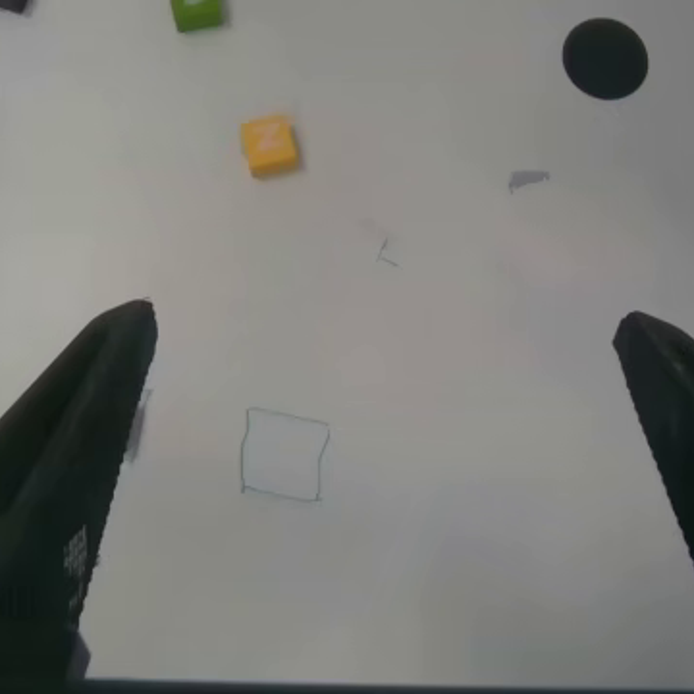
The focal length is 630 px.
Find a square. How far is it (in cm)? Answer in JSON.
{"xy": [284, 440], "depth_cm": 37.3}
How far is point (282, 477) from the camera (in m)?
0.371
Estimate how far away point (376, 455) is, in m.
0.375
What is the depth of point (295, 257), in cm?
38.8
